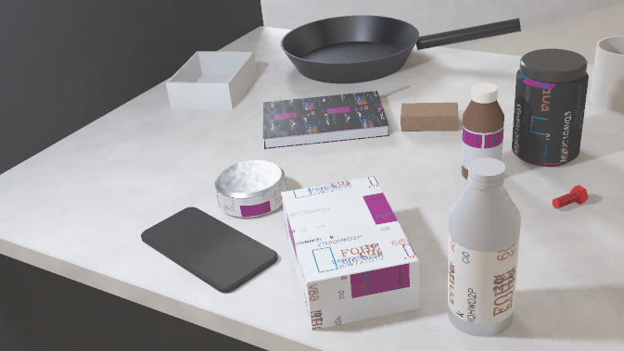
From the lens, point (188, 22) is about 1245 mm away.
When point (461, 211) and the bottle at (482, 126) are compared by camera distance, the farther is the bottle at (482, 126).
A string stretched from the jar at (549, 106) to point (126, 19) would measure 672 mm.
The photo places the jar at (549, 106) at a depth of 815 mm.
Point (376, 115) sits 991 mm from the camera.
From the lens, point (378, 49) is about 1252 mm away.
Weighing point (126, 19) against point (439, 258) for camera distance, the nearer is point (439, 258).
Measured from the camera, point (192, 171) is 933 mm away.
